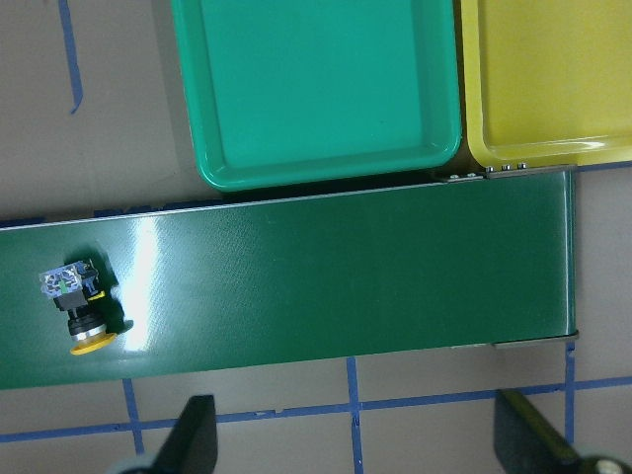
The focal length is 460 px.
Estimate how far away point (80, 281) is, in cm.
40.4
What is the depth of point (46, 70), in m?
0.449
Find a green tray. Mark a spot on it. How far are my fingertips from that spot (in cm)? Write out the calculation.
Where the fingertips would meet: at (351, 402), depth ≈ 16.0 cm
Green tray: at (306, 91), depth ≈ 44.9 cm
Forward = object depth - fingertip depth = 44.9 - 16.0 = 28.9 cm
Right of the fingertips ≈ -2.3 cm
Down from the fingertips ≈ -20.0 cm
Total distance = √(forward² + right² + down²) = √(28.9² + (-2.3)² + (-20.0)²) = 35.2 cm
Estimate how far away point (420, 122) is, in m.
0.454
